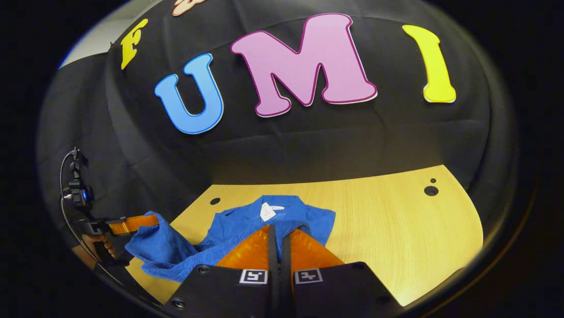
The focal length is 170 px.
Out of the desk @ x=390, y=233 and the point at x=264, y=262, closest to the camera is the point at x=264, y=262.
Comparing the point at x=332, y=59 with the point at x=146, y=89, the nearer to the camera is the point at x=332, y=59.
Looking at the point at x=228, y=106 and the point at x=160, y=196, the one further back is the point at x=160, y=196.
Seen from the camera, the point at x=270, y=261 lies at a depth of 8.0 centimetres.
